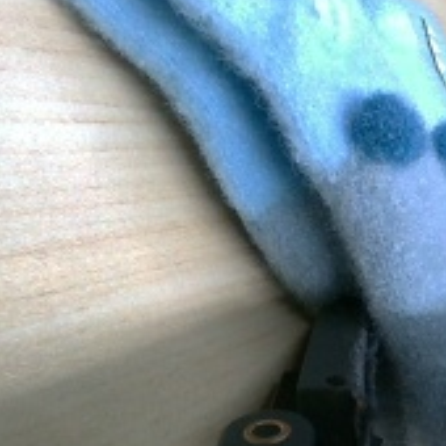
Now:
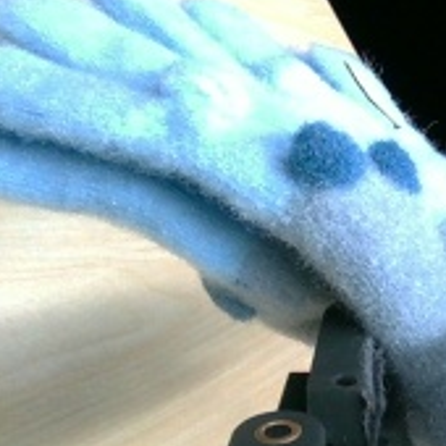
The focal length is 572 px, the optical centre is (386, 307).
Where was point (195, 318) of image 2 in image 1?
hidden
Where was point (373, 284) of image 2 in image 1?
moved
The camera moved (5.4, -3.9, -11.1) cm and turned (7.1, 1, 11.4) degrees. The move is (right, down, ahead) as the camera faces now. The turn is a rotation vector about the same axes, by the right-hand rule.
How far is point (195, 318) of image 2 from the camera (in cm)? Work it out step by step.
Match in image 1: hidden, so can't triangulate
Estimated depth ≈ 23.9 cm
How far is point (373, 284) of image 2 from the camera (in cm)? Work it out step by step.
Match in image 1: it moved, so can't triangulate
Estimated depth ≈ 8.0 cm
